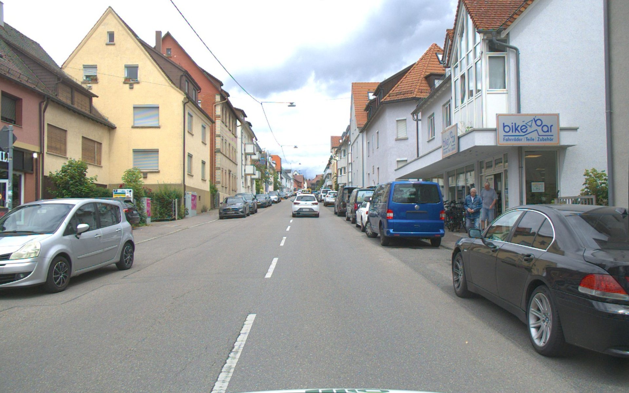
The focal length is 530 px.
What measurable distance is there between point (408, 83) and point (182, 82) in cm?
1730

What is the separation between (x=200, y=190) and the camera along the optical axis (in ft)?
137

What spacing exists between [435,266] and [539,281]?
5849mm

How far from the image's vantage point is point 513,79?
17409 millimetres

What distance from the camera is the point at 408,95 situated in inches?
1583

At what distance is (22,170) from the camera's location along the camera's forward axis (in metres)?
24.9

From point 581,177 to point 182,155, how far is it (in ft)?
85.6

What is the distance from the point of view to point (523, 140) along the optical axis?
1644cm

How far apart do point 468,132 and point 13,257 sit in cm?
1339

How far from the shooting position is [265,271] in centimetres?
1063

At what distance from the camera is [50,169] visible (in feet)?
90.6

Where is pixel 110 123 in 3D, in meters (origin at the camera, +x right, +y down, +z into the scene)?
(-14.24, -4.55, 36.07)

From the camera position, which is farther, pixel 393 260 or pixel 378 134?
pixel 378 134

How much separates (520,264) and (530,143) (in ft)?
37.5

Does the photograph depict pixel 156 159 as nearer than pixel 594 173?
No

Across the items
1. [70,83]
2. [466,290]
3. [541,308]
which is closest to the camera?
[541,308]

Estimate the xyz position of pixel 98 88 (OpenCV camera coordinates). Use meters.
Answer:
(-15.13, -6.85, 36.18)

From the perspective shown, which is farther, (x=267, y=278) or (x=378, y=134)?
(x=378, y=134)

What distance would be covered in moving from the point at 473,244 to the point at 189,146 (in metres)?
32.8

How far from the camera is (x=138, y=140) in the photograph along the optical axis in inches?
1419

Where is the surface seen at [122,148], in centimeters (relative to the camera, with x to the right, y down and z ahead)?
(-1340, -292, 3600)

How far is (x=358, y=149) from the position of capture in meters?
61.5

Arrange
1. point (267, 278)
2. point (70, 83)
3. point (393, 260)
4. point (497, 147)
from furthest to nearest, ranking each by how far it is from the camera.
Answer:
point (70, 83) > point (497, 147) > point (393, 260) > point (267, 278)
